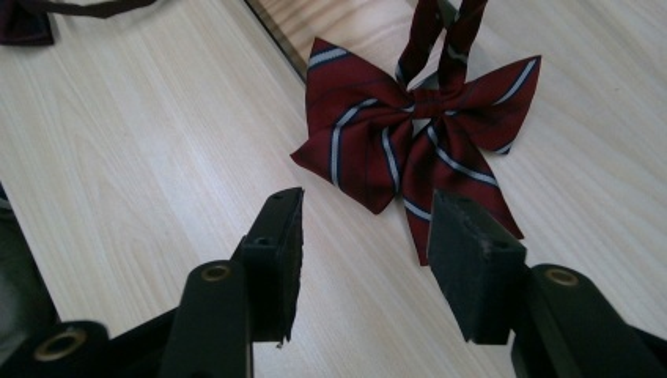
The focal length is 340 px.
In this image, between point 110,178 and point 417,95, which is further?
point 110,178

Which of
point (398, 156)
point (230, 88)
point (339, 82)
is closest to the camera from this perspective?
point (339, 82)

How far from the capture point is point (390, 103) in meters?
0.183

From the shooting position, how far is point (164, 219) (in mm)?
237

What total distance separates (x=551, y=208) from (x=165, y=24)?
30.1cm

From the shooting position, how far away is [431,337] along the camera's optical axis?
205mm

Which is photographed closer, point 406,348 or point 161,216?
point 406,348

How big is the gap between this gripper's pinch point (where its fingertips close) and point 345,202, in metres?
0.111

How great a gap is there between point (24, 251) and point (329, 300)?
0.295 meters

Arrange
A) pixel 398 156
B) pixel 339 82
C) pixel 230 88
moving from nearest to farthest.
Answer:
pixel 339 82 → pixel 398 156 → pixel 230 88

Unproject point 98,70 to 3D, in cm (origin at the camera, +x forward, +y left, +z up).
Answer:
(26.3, 18.2, 9.2)

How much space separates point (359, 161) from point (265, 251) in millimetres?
132

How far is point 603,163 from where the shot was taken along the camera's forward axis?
208 mm

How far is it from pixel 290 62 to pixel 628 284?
24.8cm

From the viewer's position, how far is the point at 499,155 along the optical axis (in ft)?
0.707

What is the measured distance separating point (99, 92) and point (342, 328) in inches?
9.79

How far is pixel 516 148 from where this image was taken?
0.215 m

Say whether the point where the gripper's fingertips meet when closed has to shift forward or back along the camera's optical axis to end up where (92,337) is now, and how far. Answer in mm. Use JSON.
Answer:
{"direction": "back", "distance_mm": 59}

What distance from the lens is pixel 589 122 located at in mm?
212

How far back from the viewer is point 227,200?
0.234 m

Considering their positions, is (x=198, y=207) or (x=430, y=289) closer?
(x=430, y=289)

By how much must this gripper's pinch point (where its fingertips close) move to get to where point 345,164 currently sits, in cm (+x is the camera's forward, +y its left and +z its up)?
(8.3, 0.2, 2.0)

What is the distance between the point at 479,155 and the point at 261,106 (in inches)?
5.82

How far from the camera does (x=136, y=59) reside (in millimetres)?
260

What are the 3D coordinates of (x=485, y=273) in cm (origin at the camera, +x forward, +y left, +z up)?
(6.9, -3.1, -1.7)

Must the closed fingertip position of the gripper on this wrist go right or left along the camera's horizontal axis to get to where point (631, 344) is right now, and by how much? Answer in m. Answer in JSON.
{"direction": "right", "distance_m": 0.036}

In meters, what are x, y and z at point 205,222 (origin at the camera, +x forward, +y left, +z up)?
(0.233, 0.087, -0.023)
